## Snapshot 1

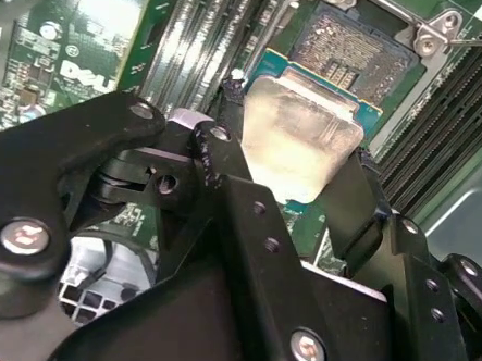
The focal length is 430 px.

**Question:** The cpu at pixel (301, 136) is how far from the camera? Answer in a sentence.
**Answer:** The cpu at pixel (301, 136) is at a depth of 14.3 cm.

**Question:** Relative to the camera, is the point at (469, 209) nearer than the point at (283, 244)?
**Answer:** No

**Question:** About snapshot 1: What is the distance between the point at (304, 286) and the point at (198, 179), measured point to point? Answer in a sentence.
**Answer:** distance from the point at (304, 286) to the point at (198, 179) is roughly 4.1 cm

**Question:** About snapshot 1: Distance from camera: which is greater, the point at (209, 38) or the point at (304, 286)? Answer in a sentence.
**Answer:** For the point at (209, 38) versus the point at (304, 286), the deeper object is the point at (209, 38).

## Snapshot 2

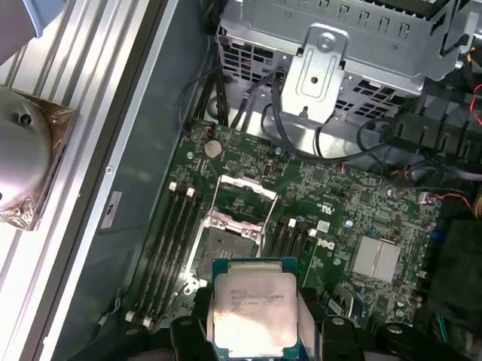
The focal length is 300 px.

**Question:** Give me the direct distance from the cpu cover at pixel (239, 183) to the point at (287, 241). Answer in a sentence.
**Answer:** The cpu cover at pixel (239, 183) and the point at (287, 241) are 8.8 cm apart.

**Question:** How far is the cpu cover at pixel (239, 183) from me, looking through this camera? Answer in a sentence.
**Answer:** The distance between the lens and the cpu cover at pixel (239, 183) is 30.1 cm.

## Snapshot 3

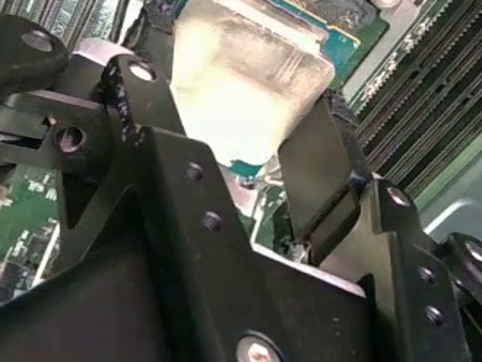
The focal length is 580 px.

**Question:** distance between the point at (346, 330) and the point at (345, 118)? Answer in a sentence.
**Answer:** The point at (346, 330) and the point at (345, 118) are 7.0 cm apart.

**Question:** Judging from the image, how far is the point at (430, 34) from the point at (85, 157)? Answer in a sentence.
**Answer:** The real-world distance between the point at (430, 34) and the point at (85, 157) is approximately 11.4 cm.

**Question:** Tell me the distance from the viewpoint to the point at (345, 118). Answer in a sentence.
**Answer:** The z-distance from the camera to the point at (345, 118) is 14.6 cm.

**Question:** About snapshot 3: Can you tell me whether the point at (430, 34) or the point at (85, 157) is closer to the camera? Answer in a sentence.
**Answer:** Of the point at (430, 34) and the point at (85, 157), the camera is closer to the point at (85, 157).

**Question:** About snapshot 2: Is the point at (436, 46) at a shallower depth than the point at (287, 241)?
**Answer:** Yes

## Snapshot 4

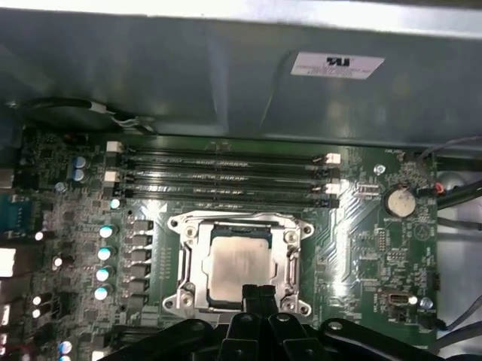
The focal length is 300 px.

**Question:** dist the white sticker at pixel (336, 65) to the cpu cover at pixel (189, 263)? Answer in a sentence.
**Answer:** The distance of the white sticker at pixel (336, 65) from the cpu cover at pixel (189, 263) is about 15.3 cm.

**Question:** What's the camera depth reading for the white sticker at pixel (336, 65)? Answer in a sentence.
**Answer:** The camera sees the white sticker at pixel (336, 65) at a depth of 10.9 cm.

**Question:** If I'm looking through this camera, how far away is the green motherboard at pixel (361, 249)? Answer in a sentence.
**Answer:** From the viewpoint of this photo, the green motherboard at pixel (361, 249) is 21.3 cm away.

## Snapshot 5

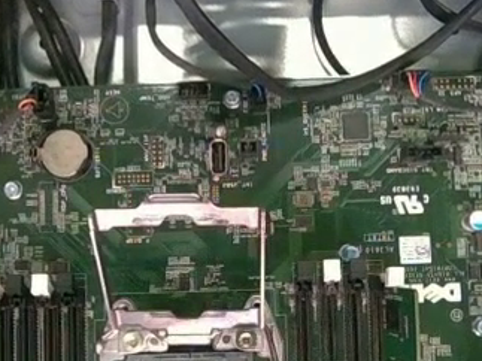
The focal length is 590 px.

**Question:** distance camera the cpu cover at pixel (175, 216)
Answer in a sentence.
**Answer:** The camera is separated from the cpu cover at pixel (175, 216) by 24.8 cm.

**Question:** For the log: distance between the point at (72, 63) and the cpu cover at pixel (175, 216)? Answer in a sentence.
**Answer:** The 3D distance between the point at (72, 63) and the cpu cover at pixel (175, 216) comes to 8.6 cm.

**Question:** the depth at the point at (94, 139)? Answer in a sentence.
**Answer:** The distance from the camera to the point at (94, 139) comes out to 25.3 cm.

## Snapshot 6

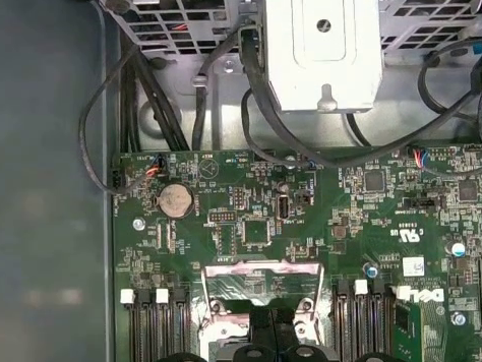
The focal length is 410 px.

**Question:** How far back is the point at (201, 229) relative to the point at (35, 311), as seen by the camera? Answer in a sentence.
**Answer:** From the camera, the point at (201, 229) is more distant than the point at (35, 311) by 8.5 cm.

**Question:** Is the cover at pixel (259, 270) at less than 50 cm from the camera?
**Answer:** Yes

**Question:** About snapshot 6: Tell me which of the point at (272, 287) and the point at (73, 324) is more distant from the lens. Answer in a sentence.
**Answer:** Measured from the camera, the farther of the point at (272, 287) and the point at (73, 324) is the point at (272, 287).

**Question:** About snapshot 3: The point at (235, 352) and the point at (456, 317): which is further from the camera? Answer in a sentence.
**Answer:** Between the point at (235, 352) and the point at (456, 317), the greater distance from the camera belongs to the point at (456, 317).

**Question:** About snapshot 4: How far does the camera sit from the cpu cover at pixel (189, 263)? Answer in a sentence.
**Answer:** Relative to the camera, the cpu cover at pixel (189, 263) sits at a depth of 20.3 cm.

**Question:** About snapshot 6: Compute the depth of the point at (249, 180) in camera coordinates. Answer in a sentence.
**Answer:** In camera coordinates, the point at (249, 180) has a depth of 25.0 cm.

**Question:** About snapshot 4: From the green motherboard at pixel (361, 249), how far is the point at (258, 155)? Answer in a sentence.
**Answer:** The 3D distance between the green motherboard at pixel (361, 249) and the point at (258, 155) comes to 9.9 cm.

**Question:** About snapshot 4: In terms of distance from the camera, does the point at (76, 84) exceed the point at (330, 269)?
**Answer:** No

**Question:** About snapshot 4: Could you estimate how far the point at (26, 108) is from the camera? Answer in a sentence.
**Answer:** The distance from the camera to the point at (26, 108) comes out to 15.9 cm.

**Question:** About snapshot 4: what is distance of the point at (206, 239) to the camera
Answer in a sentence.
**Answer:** Seen from the camera, the point at (206, 239) lies at a depth of 20.3 cm.

